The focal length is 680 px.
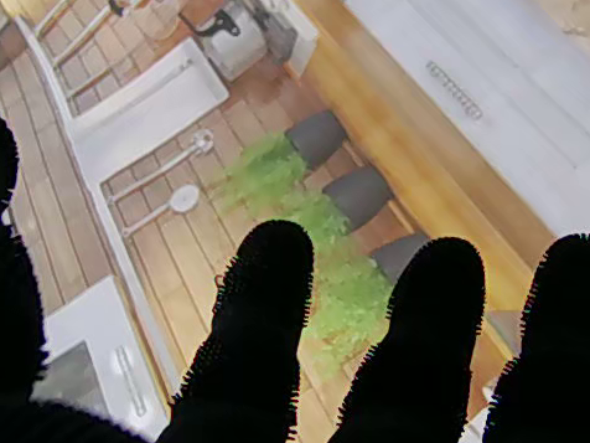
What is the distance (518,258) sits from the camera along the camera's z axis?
53.1cm

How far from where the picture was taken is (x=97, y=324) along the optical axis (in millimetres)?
641

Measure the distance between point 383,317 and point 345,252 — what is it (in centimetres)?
7.2

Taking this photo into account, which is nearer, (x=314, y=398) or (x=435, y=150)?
(x=314, y=398)

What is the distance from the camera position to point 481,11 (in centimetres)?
61.0

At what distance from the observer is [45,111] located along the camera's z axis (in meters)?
0.807

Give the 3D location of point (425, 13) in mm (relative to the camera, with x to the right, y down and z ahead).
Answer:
(128, -204, 640)

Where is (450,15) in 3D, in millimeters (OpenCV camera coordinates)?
(150, -197, 626)

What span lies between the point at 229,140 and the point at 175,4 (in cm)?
21.3

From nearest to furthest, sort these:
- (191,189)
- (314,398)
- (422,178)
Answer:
1. (314,398)
2. (422,178)
3. (191,189)

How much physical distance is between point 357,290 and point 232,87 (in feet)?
0.894

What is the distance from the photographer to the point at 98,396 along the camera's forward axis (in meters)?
0.609

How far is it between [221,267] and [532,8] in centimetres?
36.5

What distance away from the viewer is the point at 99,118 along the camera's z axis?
0.767 meters

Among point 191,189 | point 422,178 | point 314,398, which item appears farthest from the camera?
point 191,189

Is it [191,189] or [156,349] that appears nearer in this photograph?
[156,349]

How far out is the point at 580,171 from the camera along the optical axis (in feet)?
1.751

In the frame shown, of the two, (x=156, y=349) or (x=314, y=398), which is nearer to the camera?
(x=314, y=398)

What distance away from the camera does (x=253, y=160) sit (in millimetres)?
662

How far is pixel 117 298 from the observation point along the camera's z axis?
0.646 metres

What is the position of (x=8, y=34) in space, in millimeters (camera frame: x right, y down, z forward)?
(-367, -242, 882)

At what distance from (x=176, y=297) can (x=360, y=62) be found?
0.933ft

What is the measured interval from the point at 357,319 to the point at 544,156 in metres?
0.205
